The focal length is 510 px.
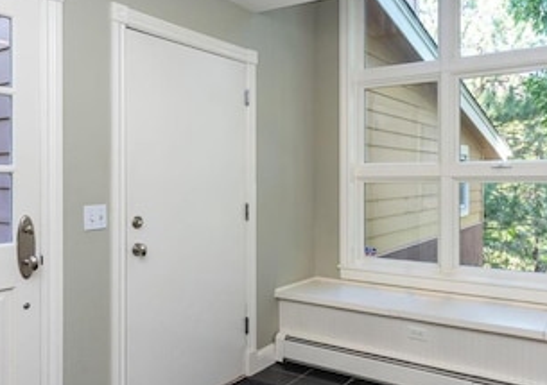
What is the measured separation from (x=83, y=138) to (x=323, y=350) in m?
1.95

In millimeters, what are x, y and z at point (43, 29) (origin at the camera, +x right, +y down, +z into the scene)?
(-950, -677, 2224)

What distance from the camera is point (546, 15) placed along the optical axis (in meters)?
2.94

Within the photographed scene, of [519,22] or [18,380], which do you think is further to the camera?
[519,22]

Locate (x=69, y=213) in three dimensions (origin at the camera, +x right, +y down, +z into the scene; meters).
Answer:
(-0.89, 0.10, 2.32)

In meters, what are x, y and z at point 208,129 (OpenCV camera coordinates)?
(-0.36, -0.36, 2.99)

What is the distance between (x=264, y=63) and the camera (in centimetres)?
340

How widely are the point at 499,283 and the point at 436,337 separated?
0.57m

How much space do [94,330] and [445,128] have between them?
7.80 ft

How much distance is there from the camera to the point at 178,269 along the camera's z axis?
2.84 metres

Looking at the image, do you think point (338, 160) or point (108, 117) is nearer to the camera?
point (108, 117)

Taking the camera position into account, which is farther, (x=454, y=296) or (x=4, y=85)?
(x=454, y=296)

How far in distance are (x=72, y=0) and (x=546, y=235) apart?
2808 millimetres

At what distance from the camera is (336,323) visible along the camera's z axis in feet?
10.7

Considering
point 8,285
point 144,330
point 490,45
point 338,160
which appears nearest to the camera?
point 8,285

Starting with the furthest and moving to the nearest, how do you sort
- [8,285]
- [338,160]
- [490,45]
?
[338,160]
[490,45]
[8,285]

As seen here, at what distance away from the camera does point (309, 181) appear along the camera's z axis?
12.5 feet

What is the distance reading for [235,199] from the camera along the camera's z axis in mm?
3206

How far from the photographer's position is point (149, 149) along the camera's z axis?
266 centimetres

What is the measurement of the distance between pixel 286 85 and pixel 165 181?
1258 millimetres

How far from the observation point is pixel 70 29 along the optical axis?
2320 mm

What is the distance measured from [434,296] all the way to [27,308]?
2.34 meters

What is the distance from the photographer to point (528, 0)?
3005 millimetres
